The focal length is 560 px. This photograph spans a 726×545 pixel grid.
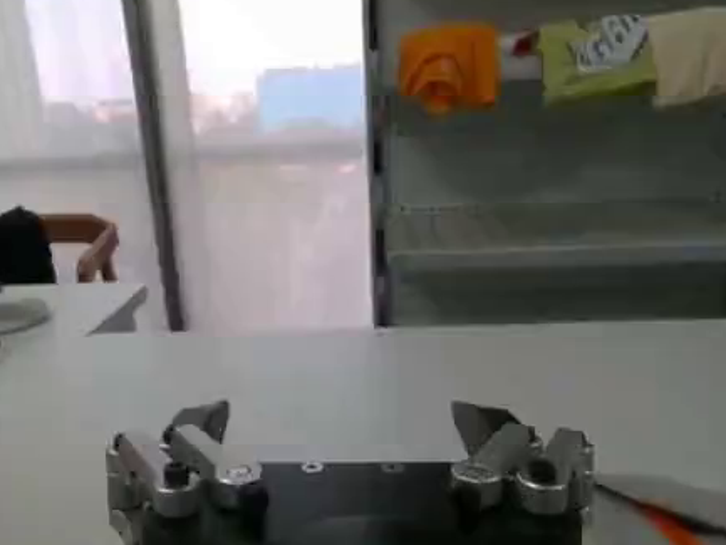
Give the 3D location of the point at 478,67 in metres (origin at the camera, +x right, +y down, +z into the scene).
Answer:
(0.211, -0.378, 1.050)

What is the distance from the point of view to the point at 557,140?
1463 mm

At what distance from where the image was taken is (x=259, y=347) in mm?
579

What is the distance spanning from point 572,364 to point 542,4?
46.69 inches

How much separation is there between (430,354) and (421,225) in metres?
0.83

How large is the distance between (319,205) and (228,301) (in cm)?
45.5

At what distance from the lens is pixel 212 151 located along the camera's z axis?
1718 millimetres

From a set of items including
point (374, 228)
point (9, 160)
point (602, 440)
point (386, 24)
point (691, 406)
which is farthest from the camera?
point (9, 160)

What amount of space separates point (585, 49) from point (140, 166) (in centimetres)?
133.8

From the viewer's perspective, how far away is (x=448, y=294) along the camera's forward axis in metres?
1.55

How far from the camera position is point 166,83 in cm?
166.9

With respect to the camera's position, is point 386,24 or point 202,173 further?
point 202,173

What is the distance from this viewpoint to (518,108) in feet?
4.74

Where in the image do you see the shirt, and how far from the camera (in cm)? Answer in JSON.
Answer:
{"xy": [708, 56], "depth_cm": 105.4}

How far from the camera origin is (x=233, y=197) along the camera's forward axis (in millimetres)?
1752

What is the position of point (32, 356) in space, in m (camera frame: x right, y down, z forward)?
(-0.364, 0.092, 0.574)

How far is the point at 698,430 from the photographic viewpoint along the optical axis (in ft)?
1.38

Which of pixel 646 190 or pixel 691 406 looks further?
pixel 646 190
